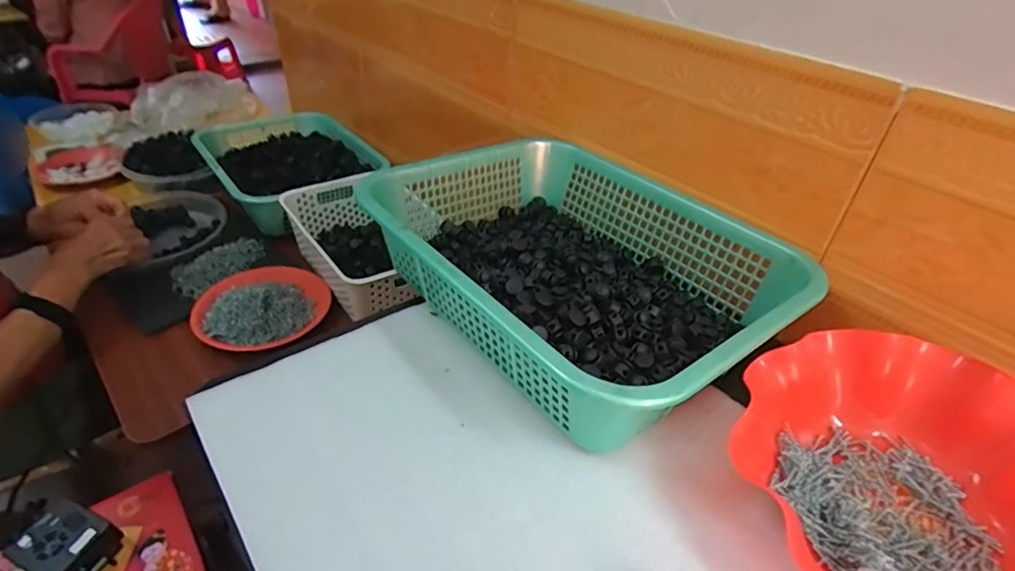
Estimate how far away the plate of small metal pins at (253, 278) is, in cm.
81.3
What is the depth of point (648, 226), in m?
0.473
